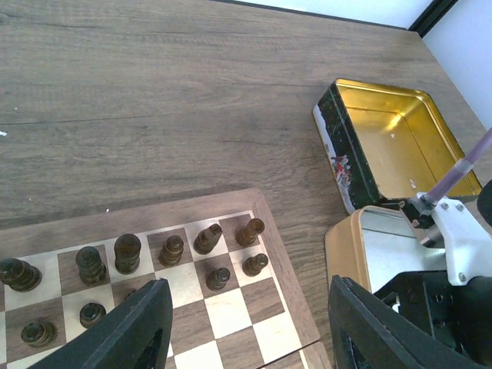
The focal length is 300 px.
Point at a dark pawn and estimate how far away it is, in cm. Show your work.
Position in the image: (127, 245)
Endpoints: (115, 253), (139, 253)
Apparent size = 139 − 115 = 24 px
Actual size ≈ 1.4 cm
Depth = focal length × actual size ÷ apparent size = 300 × 1.4 ÷ 24 = 17.5 cm
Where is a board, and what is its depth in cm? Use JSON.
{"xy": [251, 323], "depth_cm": 23.3}
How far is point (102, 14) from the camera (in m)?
0.368
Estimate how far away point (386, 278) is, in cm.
32.2
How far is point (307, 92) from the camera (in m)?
0.429
